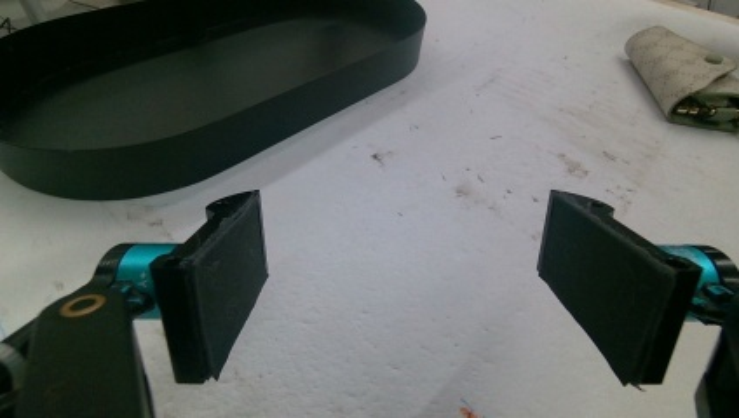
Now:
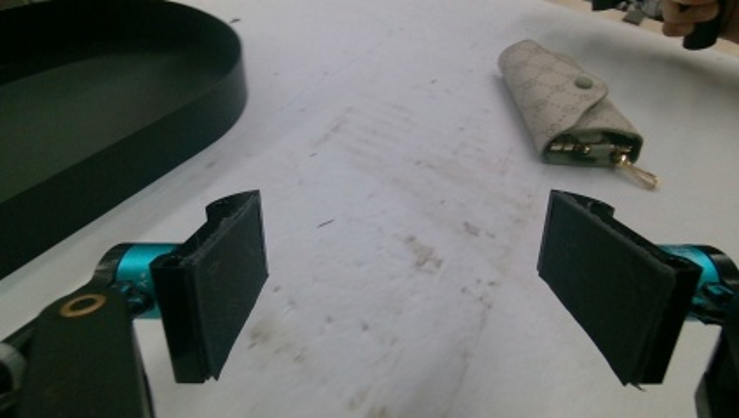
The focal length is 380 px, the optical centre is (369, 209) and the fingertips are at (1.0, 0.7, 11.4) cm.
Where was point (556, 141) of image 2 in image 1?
[683, 104]
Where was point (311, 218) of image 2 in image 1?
[483, 133]
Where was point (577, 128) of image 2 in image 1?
[706, 92]
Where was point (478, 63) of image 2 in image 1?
[604, 48]
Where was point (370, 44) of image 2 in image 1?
[508, 26]
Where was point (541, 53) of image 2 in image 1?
[671, 36]
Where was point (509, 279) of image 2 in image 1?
[644, 189]
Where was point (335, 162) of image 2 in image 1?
[495, 102]
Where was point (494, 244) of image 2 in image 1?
[629, 167]
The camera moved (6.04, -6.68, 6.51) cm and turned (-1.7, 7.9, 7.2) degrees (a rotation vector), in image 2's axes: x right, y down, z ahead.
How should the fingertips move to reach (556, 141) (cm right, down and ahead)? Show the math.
Match in image 1: (683, 104)
Lens distortion: small
With the camera's turn undone = (683, 104) rotated by (1.7, -7.9, -7.2) degrees = (592, 70)
Parallax in y = 70 - 141 = -71 px
Pixels from centre = 70 - 209 = -139 px
Depth = (focal length * move down - pixels from centre * move ahead) / parallax = (380 * (-6.68) - (-139) * 6.51) / (-71) = (-2538.4 - (-904.89)) / (-71) = -1633.51 / (-71) = 23.0 cm
Right of the camera = (x - centre x) * depth / focal length = (556 - 369) * 23.0 / 380 = 11.3 cm
Down from the camera = (y - centre y) * depth / focal length = (141 - 209) * 23.0 / 380 = -4.1 cm
From the fingertips = (right, down, depth) - fingertips = (11.3, -4.1, 23.0) - (1.0, 0.7, 11.4) = (10.3, -4.8, 11.6) cm
If I closed now, would that point be between the fingertips? no
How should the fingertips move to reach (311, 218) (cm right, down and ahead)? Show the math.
Match in image 1: (483, 133)
Lens distortion: small
With the camera's turn undone = (483, 133) rotated by (1.7, -7.9, -7.2) degrees = (418, 113)
Parallax in x = 418 - 311 = 107 px
Pixels from centre = 418 - 369 = 49 px
Depth = (focal length * move right - pixels from centre * move ahead) / parallax = (380 * 6.04 - 49 * 6.51) / 107 = (2295.2 - 318.99) / 107 = 1976.21 / 107 = 18.5 cm
Right of the camera = (x - centre x) * depth / focal length = (311 - 369) * 18.5 / 380 = -2.8 cm
Down from the camera = (y - centre y) * depth / focal length = (218 - 209) * 18.5 / 380 = 0.4 cm
From the fingertips = (right, down, depth) - fingertips = (-2.8, 0.4, 18.5) - (1.0, 0.7, 11.4) = (-3.8, -0.3, 7.1) cm
If I closed now, would that point be between the fingertips? no
